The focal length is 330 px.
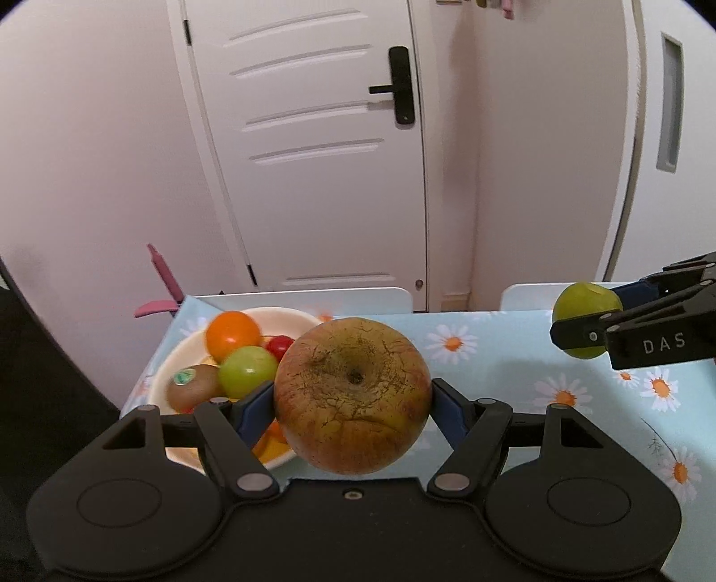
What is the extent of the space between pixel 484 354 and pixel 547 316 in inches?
4.01

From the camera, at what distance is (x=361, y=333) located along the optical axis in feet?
0.450

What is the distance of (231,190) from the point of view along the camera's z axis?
118.8cm

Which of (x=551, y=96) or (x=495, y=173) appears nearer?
(x=551, y=96)

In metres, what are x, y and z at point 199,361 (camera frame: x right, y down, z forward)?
(-0.171, 0.058, 0.341)

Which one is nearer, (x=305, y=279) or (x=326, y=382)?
(x=326, y=382)

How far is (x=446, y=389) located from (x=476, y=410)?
0.023 meters

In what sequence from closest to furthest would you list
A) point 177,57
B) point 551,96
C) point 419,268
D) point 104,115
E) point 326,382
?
point 326,382, point 551,96, point 104,115, point 177,57, point 419,268

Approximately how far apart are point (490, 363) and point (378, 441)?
0.760ft

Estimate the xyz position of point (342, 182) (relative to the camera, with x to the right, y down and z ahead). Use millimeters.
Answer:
(-40, -457, 1146)

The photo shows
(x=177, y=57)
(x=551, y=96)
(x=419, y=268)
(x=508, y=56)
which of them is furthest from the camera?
(x=419, y=268)

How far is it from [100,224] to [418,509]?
36.59 inches

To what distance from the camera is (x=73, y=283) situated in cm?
57.6

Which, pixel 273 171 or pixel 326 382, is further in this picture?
pixel 273 171

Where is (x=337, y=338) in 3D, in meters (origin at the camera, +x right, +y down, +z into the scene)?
(-0.006, 0.011, 0.135)

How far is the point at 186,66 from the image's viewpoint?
849mm

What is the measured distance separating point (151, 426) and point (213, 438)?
2.1 cm

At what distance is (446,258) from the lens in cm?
130.9

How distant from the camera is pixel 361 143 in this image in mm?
1041

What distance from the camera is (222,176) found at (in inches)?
45.31

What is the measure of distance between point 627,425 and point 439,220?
1.081 metres

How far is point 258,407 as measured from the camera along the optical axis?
117 millimetres

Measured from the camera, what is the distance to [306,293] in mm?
371
